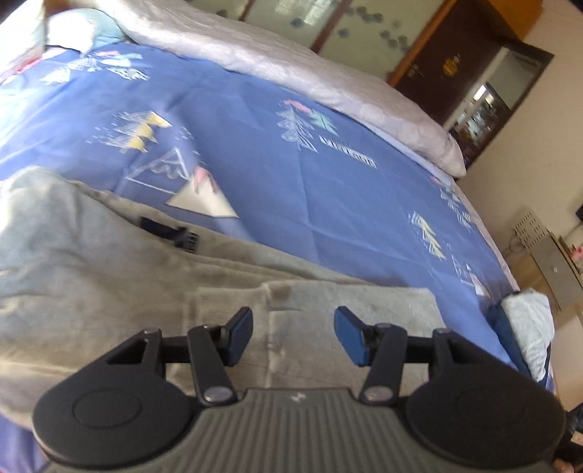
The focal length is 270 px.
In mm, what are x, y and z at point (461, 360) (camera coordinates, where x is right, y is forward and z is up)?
(55, 75, -37)

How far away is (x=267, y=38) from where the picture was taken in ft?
3.193

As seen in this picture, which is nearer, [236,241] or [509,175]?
[236,241]

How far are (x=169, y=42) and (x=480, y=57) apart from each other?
2.793 m

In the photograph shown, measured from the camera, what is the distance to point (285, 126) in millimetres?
552

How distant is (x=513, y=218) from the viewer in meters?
1.450

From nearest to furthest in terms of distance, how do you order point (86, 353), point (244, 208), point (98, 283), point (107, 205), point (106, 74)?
1. point (86, 353)
2. point (98, 283)
3. point (107, 205)
4. point (244, 208)
5. point (106, 74)

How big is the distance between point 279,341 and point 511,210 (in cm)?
202.4

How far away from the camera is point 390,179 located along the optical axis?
64.3 cm

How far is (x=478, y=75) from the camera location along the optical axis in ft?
6.221

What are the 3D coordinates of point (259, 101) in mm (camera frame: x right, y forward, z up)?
(-91, 587, 365)

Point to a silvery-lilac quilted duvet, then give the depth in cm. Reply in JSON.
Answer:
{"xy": [291, 61], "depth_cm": 78.0}

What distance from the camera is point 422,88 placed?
6.494 feet

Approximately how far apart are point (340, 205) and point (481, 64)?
289.1 cm

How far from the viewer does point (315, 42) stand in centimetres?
161.4

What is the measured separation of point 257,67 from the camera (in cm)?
69.1

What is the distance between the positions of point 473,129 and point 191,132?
10.489 feet
